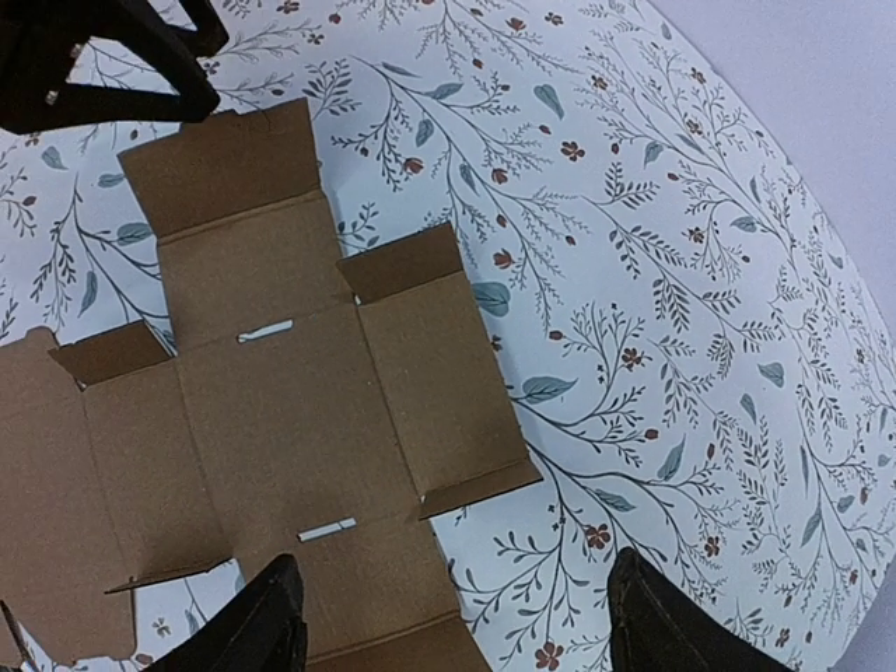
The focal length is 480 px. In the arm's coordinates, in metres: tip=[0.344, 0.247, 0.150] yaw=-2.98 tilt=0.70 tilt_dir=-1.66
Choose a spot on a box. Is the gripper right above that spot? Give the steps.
Box: pixel (331, 398)
Spot straight below the gripper: (397, 506)
Offset right in the image ≈ -0.033 m
Offset up in the image ≈ 0.055 m
Image right, in the arm's axes = (cos(yaw), sin(yaw)) = (cos(-2.98), sin(-2.98)) = (-0.987, -0.161)
Image up, in the arm's axes = (-sin(yaw), cos(yaw)) = (0.161, -0.987)
Move = offset right × image right + offset up × image up = -0.033 × (-0.987, -0.161) + 0.055 × (0.161, -0.987) = (0.041, -0.049) m
New position = tip + move = (0.344, 0.247) + (0.041, -0.049) = (0.385, 0.198) m
Distance to move = √(0.041² + (-0.049)²) = 0.064 m
Lined up (within 0.02 m)? 0.064 ≥ 0.02, so no
